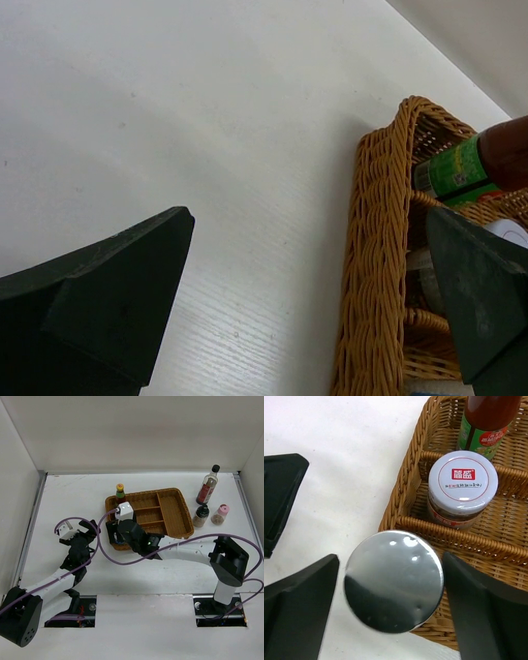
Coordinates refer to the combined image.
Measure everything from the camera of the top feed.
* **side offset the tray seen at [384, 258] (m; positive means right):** 0.05
